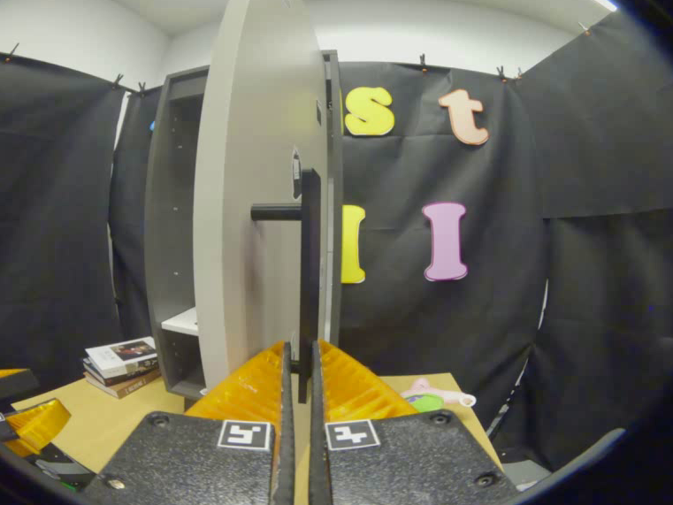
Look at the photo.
Query: Quick one: depth of pixel 141,304? Measure in centimeters. Roughly is fine. Write numbers in words.
Result: One hundred three centimetres.
Query: How far does pixel 495,178 lie from the point of view of this shot? Measure in centimeters. Roughly is fine. Write numbers in words.
Result: Ninety-seven centimetres.
Query: Please compute the straight-line distance between pixel 397,134 and pixel 141,304. Measure in centimeters. Roughly is fine. Write numbers in words.
Result: One hundred thirty-eight centimetres.
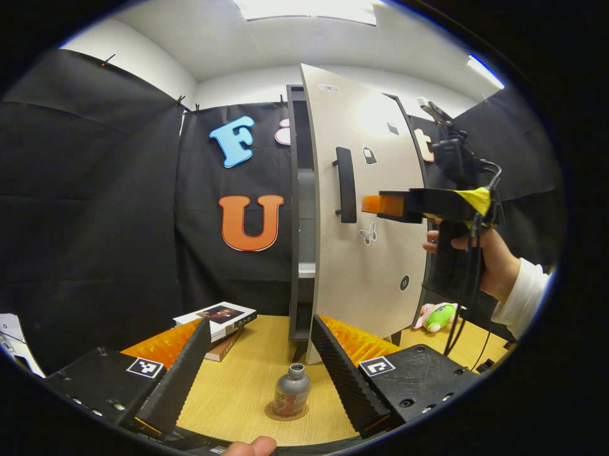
Query: Quick one: depth of pixel 150,244? Measure in centimeters. Roughly is fine. Write numbers in words.
Result: Seventy centimetres.
Query: How far does pixel 117,208 lie from the point of view of this shot? Measure in centimeters. Roughly is fine. Write numbers in words.
Result: Fifty-five centimetres.
Query: Please compute the straight-line distance between pixel 185,176 and pixel 123,178. Measure in centimeters. Roughly is fine. Write numbers in words.
Result: Thirty-six centimetres.
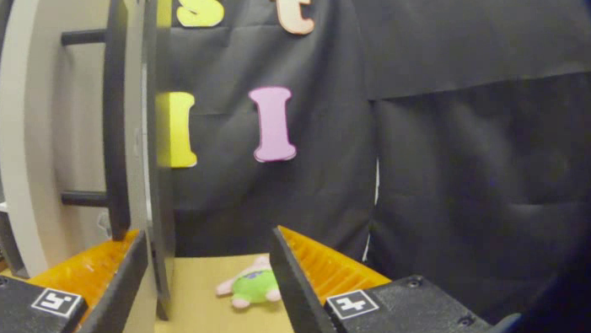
Query: Quick one: depth of pixel 256,314? Measure in centimeters. Roughly is fine. Write numbers in words.
Result: Sixty-five centimetres.
Query: How far does pixel 396,230 lie from the point of view of this shot? Measure in centimeters. Roughly is fine. Write numbers in words.
Result: One hundred twelve centimetres.
Query: Please compute the straight-line distance between pixel 396,230 and pixel 15,225. Measure in centimeters. Roughly is fine. Write numbers in words.
Result: One hundred twenty-four centimetres.
